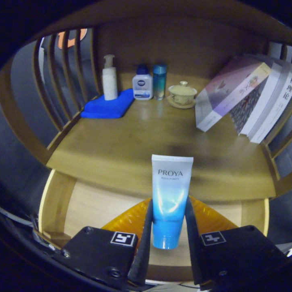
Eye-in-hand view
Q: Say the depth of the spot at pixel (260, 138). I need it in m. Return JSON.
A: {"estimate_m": 0.237}
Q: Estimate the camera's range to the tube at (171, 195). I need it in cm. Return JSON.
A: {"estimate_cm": 11.8}
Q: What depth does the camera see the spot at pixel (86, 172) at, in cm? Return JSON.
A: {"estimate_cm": 23.8}
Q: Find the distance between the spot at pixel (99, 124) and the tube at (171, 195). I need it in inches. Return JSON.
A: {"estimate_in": 11.6}
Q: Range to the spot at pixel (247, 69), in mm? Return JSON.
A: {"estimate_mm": 148}
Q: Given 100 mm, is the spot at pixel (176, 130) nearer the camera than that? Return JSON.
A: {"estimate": false}
